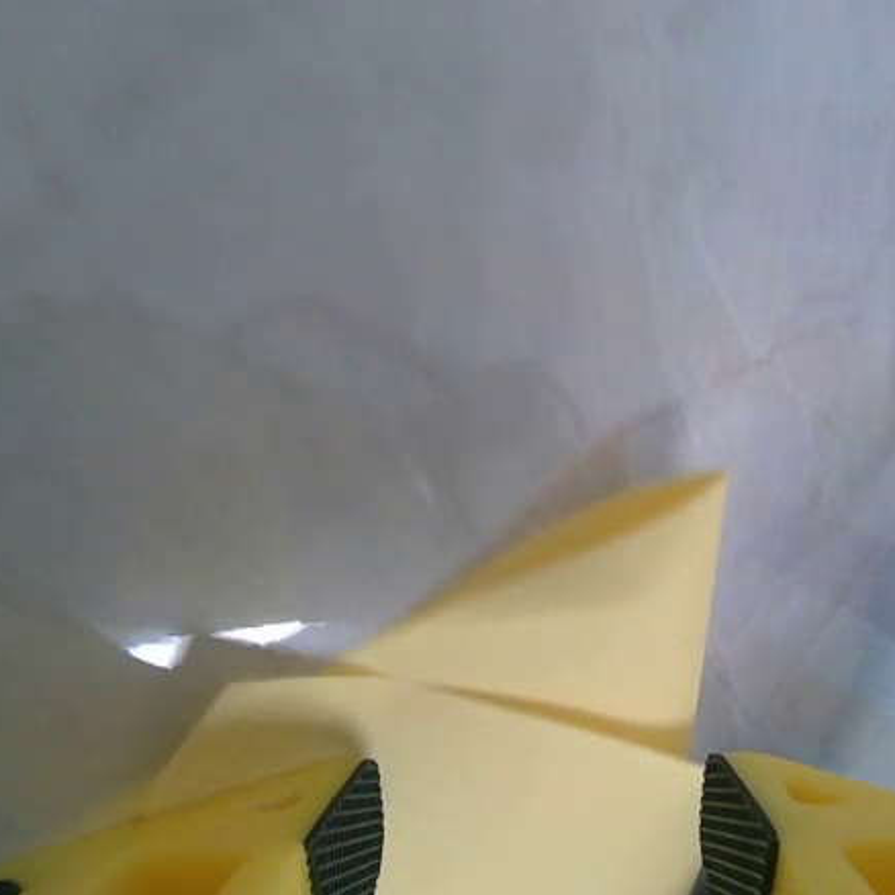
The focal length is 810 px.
Operator: How far must I push the gripper forward so the fingertips line up with the paper at pixel (x=562, y=650)?
a) 1.1 centimetres
b) 2.4 centimetres
Robot: b) 2.4 centimetres
Operator: Please tell me how far I should go up or down in the gripper's frame to center on the paper at pixel (x=562, y=650). Use cm.
Robot: up 0.2 centimetres
